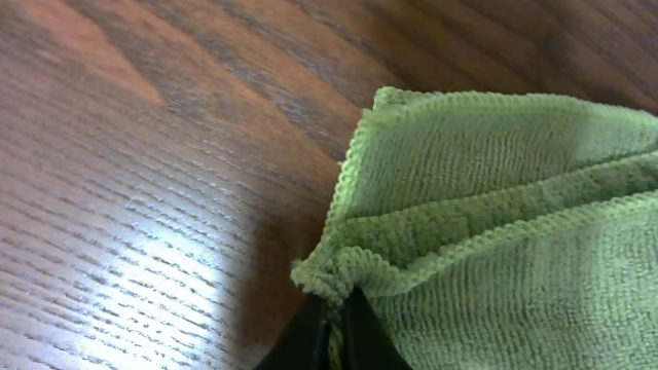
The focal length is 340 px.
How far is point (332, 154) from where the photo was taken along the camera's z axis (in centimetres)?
9.9

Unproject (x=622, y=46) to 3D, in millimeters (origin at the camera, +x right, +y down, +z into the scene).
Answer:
(95, -45, 108)

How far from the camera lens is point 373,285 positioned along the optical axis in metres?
0.092

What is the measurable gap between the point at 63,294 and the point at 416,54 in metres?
0.122

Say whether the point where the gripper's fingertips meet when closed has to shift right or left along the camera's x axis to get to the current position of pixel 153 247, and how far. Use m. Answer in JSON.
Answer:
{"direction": "left", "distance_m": 0.049}

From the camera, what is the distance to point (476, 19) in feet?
0.334

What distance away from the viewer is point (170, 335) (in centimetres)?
9.6

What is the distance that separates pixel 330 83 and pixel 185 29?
1.68 inches

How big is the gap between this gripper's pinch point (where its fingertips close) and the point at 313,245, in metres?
0.017

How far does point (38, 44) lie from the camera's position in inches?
3.46

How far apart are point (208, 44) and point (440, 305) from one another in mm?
99

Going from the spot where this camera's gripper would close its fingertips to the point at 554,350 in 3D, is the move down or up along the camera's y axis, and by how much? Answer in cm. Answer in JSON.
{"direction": "down", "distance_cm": 1.8}

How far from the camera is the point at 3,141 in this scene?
88mm

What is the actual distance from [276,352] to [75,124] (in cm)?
8.1

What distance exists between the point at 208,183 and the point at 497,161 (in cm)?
8.5

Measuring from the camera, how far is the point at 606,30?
0.107 metres

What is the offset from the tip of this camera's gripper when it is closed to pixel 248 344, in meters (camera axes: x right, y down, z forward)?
(-0.024, 0.014, 0.003)

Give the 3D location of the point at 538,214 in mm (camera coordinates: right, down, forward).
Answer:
(62, 9, 100)

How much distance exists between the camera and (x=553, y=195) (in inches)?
3.96

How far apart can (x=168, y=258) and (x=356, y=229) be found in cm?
5.4

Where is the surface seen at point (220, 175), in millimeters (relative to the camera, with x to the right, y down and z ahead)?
(-32, -3, 95)

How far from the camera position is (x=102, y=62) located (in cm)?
9.0
